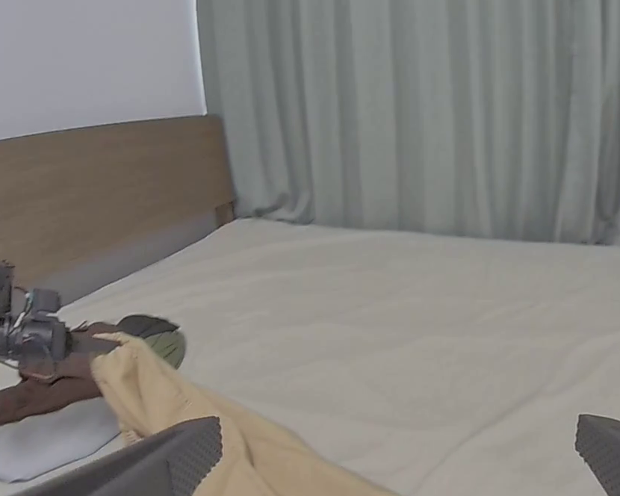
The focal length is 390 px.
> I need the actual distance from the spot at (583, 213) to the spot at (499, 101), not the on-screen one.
About 48.1 cm
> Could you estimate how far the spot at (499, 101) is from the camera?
About 113.0 cm
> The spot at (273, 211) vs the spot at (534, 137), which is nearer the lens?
The spot at (534, 137)
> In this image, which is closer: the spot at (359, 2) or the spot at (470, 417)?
The spot at (470, 417)
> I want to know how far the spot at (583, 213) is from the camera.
About 108.7 cm
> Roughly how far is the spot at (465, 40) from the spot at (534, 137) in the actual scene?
About 40.9 cm
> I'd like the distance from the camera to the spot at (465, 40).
About 110.9 cm
